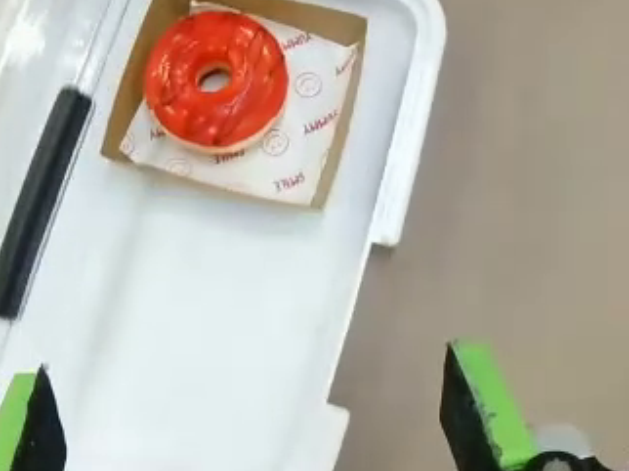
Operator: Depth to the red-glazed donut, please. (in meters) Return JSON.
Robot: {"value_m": 0.429}
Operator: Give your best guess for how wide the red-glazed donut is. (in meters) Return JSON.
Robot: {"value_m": 0.090}
